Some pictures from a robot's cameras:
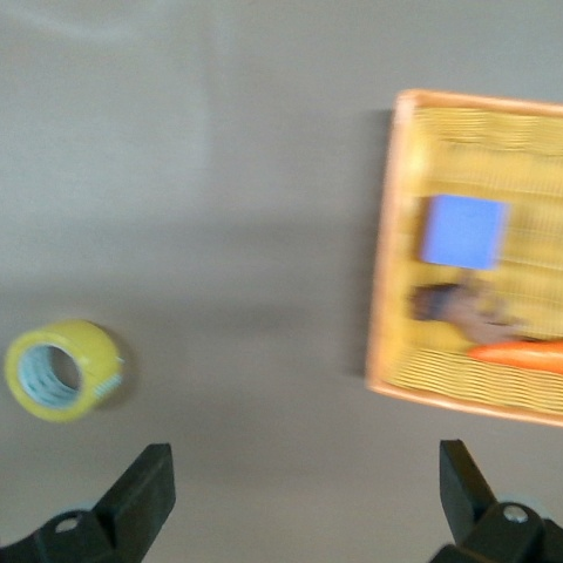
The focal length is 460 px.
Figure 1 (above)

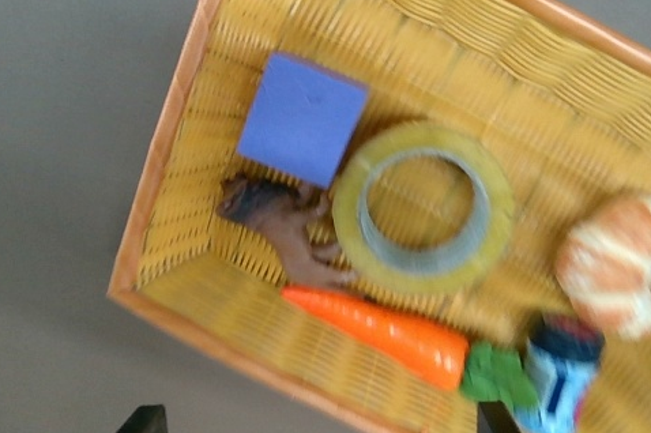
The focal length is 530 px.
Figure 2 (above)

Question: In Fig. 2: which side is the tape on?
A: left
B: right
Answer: B

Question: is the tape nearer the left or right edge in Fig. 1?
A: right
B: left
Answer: B

